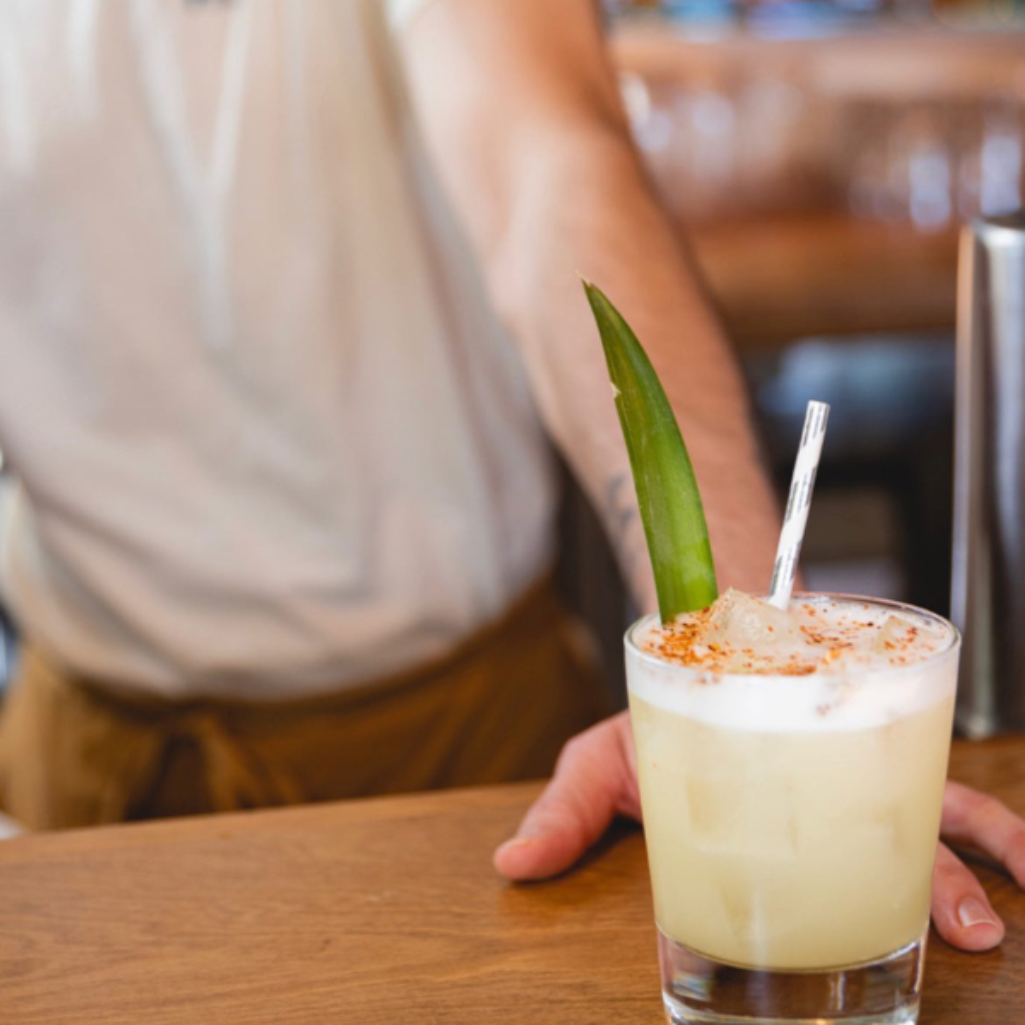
- How wide does the pale yellow cocktail measure? Report lengths in inches. Roughly is fine. Just the number.
= 3
- What's the span of the glass tumbler rim along its longest direction? Report lengths in inches. Roughly is fine. Just the number.
= 4
- how far between the green pineapple leaf garnish at (656, 470) and the glass tumbler rim at (805, 595)
Report lengths in inches. Roughly is fine. Just the number.
= 2
